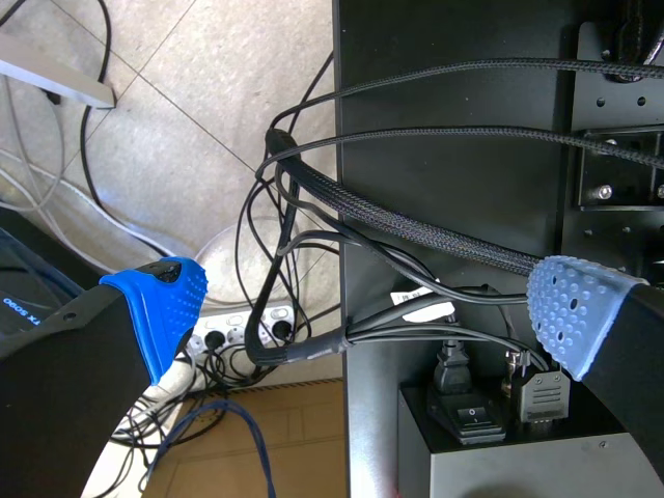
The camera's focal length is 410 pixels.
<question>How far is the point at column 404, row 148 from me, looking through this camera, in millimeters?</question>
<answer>282 mm</answer>
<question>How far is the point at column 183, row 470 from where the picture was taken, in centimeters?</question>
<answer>64.3 cm</answer>
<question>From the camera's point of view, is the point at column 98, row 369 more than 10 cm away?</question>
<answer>nope</answer>
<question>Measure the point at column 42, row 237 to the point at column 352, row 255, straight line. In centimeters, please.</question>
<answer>66.9 cm</answer>
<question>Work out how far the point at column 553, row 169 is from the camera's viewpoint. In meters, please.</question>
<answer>0.293 m</answer>
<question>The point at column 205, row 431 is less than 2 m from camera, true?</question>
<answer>yep</answer>
